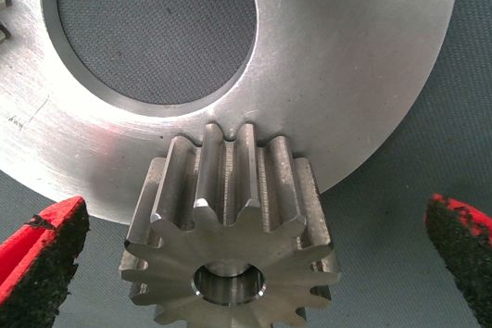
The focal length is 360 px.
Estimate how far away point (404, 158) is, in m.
0.104
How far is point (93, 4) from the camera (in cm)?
8.6
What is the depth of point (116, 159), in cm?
10.2
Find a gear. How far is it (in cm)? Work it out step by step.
Pixel: (231, 251)
Endpoints: (137, 202), (338, 267)
Apparent size = √((338 − 137)² + (267 − 202)²) = 211 px
Physical size ≈ 4.8 cm
Depth = focal length × physical size / apparent size = 360 × 4.8 / 211 = 8.2 cm
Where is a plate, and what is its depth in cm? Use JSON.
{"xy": [361, 63], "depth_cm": 8.5}
